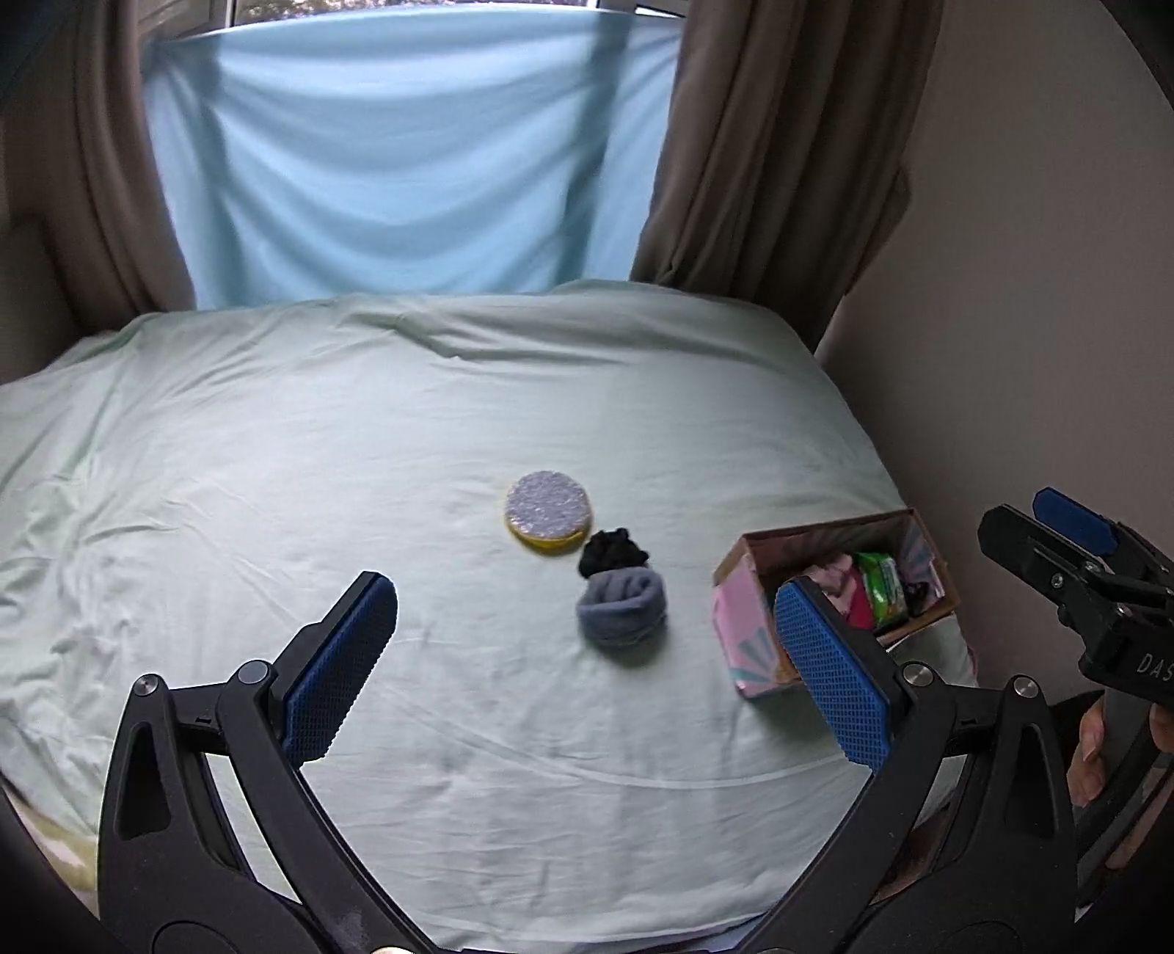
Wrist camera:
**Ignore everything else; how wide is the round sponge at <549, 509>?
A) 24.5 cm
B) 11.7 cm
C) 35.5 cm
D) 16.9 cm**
B

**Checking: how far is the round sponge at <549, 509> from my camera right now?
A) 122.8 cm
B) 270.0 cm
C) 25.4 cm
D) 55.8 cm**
D

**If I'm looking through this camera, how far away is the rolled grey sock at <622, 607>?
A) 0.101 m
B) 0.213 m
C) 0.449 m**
C

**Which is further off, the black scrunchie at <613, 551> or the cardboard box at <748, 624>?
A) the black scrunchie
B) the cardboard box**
A

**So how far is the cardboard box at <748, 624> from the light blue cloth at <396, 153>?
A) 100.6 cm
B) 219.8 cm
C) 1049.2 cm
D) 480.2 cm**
A

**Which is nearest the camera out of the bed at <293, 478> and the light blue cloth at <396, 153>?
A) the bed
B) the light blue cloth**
A

